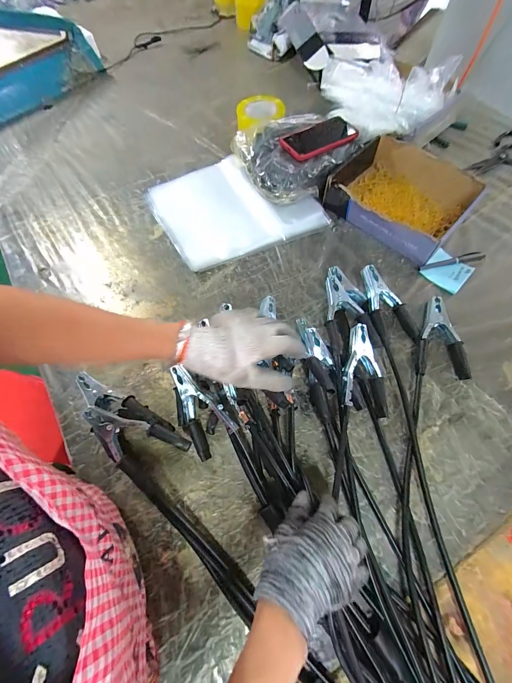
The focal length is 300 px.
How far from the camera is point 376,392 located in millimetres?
475

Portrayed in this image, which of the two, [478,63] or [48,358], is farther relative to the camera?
[478,63]

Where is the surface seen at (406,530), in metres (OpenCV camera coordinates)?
(0.209, 0.262, 0.412)

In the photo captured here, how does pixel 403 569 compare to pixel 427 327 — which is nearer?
pixel 403 569

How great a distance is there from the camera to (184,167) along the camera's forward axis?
710 millimetres

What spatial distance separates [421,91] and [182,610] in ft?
3.47

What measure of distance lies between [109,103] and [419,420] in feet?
3.62

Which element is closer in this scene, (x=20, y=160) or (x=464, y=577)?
(x=464, y=577)

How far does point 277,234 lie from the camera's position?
2.007ft

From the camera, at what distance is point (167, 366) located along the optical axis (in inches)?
20.27

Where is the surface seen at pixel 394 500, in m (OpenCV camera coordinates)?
(0.199, 0.229, 0.426)

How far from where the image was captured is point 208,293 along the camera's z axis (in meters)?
0.57

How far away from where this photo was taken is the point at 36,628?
0.15 m

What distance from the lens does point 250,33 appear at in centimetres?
89.3

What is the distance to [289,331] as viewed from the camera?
14.83 inches

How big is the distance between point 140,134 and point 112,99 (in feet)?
0.58

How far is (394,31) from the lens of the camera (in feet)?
4.36

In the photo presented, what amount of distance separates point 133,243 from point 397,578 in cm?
72.8

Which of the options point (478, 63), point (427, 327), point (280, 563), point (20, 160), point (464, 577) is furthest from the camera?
point (478, 63)

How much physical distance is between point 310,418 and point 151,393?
26.4cm

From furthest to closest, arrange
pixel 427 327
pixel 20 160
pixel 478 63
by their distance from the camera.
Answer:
1. pixel 478 63
2. pixel 20 160
3. pixel 427 327

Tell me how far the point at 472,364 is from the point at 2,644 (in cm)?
60.6

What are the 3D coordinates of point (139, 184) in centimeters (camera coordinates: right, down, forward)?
(-27.4, -36.8, 69.6)
